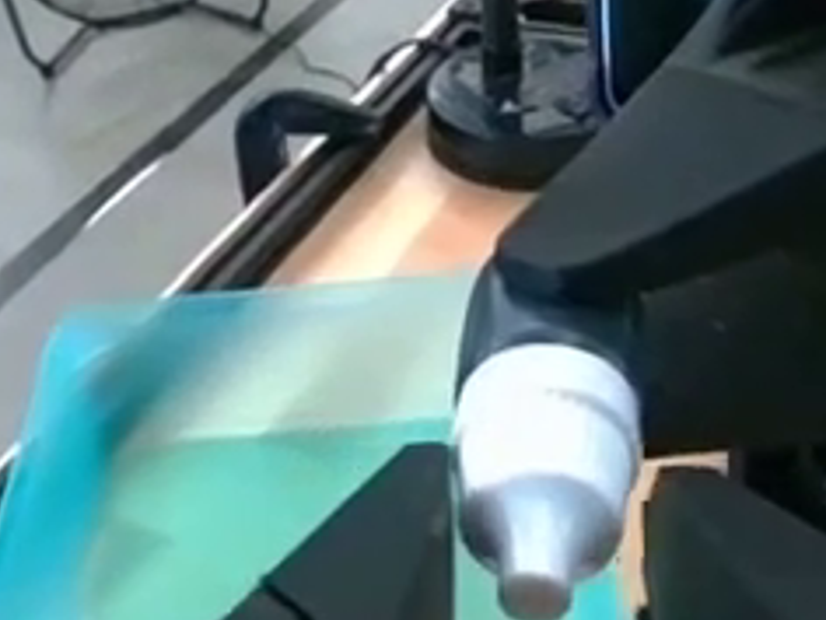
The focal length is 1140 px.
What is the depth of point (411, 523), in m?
0.085
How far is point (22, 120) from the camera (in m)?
2.484
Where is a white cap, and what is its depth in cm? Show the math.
Position in the image: (544, 401)
Opposite edges: (460, 483), (631, 483)
Size in pixels = 631 - 460 = 171 px
Actual size ≈ 1.5 cm
Distance from the camera = focal length * actual size / size in pixels = 1140 * 1.5 / 171 = 10.0 cm
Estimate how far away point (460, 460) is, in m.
0.103
